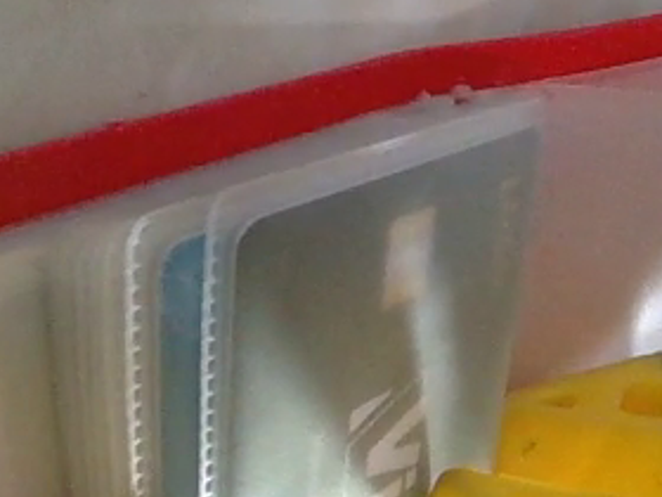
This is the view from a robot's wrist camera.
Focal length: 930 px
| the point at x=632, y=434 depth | 13.4cm |
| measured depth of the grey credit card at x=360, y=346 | 10.3cm |
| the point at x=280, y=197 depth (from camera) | 8.7cm |
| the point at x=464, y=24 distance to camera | 12.1cm |
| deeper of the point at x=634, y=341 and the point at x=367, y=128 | the point at x=634, y=341 |
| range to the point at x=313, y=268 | 9.3cm |
